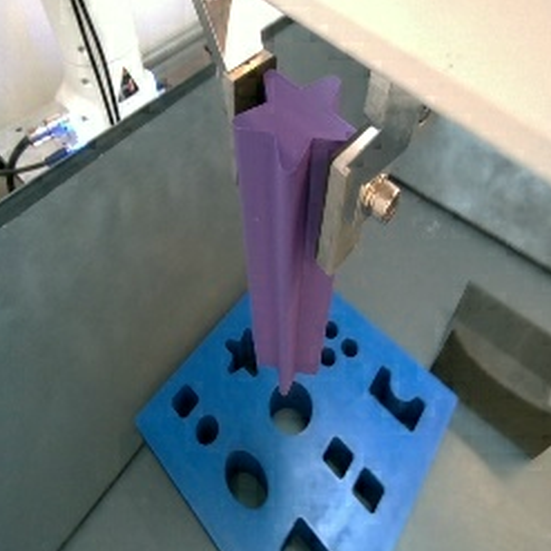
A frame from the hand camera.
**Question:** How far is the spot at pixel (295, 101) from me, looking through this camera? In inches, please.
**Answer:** 5.0 in

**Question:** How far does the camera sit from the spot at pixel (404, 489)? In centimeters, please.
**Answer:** 30.8 cm

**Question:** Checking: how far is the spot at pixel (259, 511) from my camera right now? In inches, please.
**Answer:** 11.7 in

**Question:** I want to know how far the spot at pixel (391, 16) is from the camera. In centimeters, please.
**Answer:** 7.4 cm

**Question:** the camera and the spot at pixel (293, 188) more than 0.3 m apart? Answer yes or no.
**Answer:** No

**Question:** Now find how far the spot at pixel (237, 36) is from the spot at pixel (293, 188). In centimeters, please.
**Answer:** 4.6 cm

